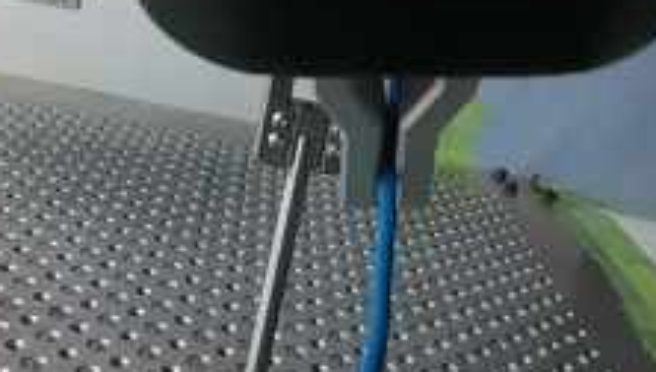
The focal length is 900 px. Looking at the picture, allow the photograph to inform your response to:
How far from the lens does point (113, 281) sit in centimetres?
40.7

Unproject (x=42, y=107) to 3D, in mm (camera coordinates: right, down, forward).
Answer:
(-197, -54, 617)

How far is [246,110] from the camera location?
3.840ft

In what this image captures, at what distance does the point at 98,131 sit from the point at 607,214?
1.237 ft

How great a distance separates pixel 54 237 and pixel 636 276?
351 mm

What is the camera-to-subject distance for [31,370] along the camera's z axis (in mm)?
331

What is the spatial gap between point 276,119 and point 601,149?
0.700m

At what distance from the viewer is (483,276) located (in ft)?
1.673

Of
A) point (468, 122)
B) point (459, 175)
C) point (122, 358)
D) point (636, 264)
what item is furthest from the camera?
point (468, 122)

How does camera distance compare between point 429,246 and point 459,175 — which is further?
point 459,175

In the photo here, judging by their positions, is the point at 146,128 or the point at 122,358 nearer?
the point at 122,358

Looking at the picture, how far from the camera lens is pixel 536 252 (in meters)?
0.563

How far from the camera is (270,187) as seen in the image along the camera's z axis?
0.569m

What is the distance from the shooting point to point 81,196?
49.1cm

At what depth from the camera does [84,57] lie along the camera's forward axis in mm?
1131

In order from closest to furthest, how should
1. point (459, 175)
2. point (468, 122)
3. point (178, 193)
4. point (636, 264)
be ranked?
point (178, 193)
point (636, 264)
point (459, 175)
point (468, 122)

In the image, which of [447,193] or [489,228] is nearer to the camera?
[489,228]

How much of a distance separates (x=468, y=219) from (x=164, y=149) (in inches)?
8.15

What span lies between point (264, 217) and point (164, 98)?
0.672 m

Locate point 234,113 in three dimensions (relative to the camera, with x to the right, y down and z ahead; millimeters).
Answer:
(-122, -95, 1169)

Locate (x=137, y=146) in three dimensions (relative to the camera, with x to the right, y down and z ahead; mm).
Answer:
(-125, -26, 585)

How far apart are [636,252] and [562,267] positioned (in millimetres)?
88

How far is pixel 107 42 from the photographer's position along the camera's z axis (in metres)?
1.126
